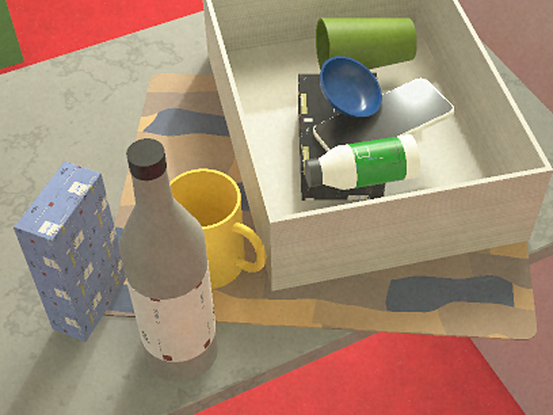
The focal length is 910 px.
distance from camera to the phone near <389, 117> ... 41.1 inches
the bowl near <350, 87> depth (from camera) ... 42.0 inches
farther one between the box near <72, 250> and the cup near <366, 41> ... the cup
